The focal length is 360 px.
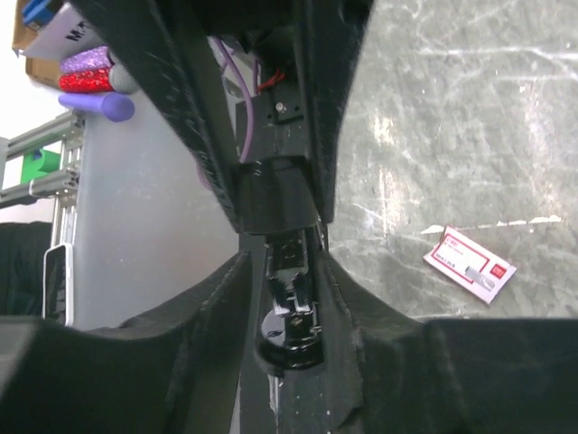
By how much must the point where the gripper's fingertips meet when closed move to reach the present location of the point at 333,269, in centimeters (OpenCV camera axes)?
(1.8, 0.0, -3.1)

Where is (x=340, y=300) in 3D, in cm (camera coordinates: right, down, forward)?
(1.1, 2.2, 9.2)

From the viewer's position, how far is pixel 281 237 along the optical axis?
0.127 m

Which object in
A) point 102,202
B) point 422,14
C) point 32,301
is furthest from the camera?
point 32,301

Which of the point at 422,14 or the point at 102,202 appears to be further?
the point at 102,202

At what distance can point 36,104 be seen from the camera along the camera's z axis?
2.000m

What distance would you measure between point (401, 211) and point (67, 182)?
0.615 meters

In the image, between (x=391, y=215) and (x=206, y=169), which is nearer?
(x=206, y=169)

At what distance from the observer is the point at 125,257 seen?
56.3 cm

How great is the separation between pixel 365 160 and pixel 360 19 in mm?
314

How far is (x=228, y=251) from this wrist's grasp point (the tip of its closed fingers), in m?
0.323

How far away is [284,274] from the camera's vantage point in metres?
0.132

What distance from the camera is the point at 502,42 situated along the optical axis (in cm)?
34.4

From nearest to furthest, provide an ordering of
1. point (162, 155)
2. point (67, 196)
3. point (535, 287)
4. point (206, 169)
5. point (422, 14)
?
point (206, 169) < point (535, 287) < point (422, 14) < point (162, 155) < point (67, 196)

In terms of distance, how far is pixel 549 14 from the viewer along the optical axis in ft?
1.077

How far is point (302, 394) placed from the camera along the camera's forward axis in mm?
381

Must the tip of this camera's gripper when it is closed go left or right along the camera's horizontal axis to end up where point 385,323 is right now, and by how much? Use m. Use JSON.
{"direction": "right", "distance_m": 0.025}

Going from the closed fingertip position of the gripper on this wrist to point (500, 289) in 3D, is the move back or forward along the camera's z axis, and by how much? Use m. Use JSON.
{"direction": "forward", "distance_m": 0.161}

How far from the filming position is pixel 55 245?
673 millimetres

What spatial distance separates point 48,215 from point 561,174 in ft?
2.899

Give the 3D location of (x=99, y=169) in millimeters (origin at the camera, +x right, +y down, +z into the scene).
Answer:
(-355, -83, 639)

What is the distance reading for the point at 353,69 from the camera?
3.80 inches

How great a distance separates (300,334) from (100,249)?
1.883 ft

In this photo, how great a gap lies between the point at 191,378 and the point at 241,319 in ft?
0.172

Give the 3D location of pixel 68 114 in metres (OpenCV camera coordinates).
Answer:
(-0.446, -0.197, 0.689)

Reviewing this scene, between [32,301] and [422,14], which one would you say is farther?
[32,301]

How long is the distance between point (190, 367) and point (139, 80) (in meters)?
0.073
